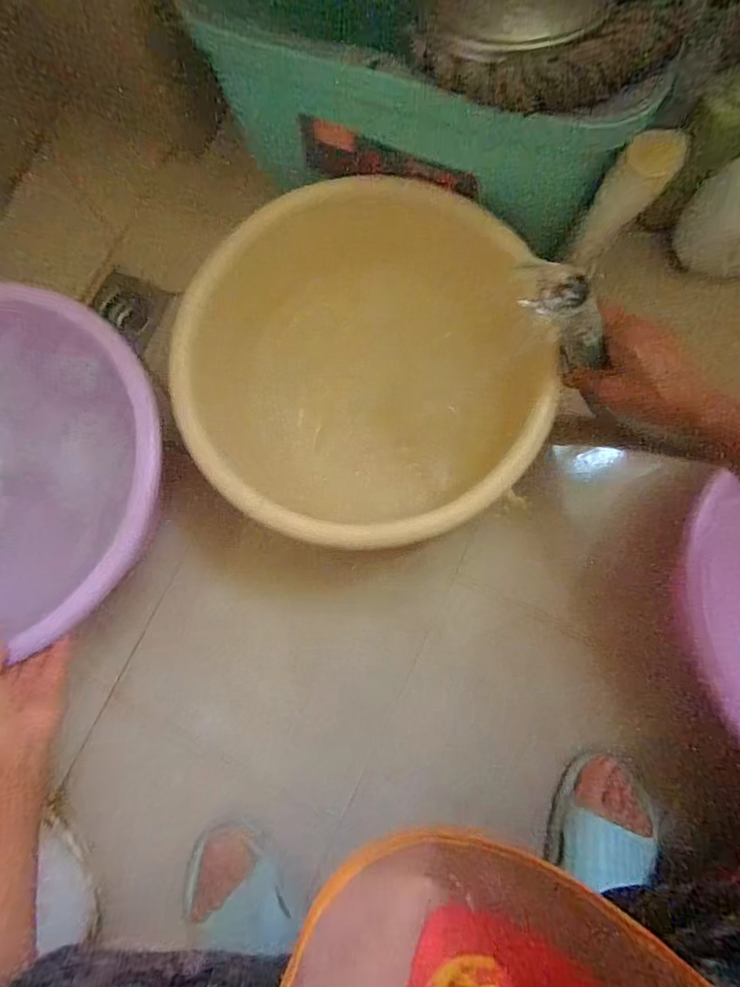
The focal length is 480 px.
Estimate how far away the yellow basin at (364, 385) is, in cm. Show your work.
Opposite edges: (168, 361), (557, 361)
Physical span ≈ 43.7 cm
Span in the image = 557 - 168 = 389 px
Depth = focal length * physical span / span in the image = 480 * 43.7 / 389 = 53.9 cm
